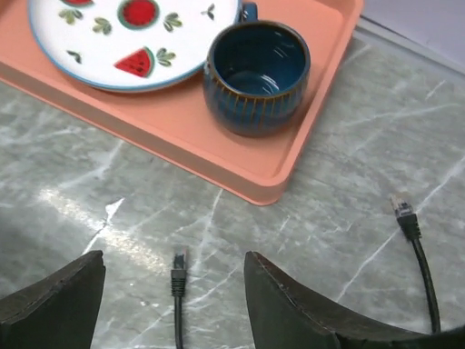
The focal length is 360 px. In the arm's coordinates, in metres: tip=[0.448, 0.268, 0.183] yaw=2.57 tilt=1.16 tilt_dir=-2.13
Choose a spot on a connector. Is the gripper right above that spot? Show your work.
Connector: pixel (179, 274)
Where the gripper would land: (188, 291)
Error right in the picture ≈ -0.007 m
Error up in the picture ≈ 0.013 m
Picture right, in the arm's axes = (cos(yaw), sin(yaw)) = (cos(2.57), sin(2.57)) = (-0.841, 0.541)
Picture up, in the arm's axes = (-sin(yaw), cos(yaw)) = (-0.541, -0.841)
Move = error right * picture right + error up * picture up = -0.007 * (-0.841, 0.541) + 0.013 * (-0.541, -0.841) = (-0.001, -0.015) m
Goal = tip + move = (0.448, 0.268) + (-0.001, -0.015) = (0.447, 0.253) m
Length of the move = sqrt((-0.001)^2 + (-0.015)^2) = 0.015 m
Lined up (within 0.02 m)? 0.015 < 0.02, so yes
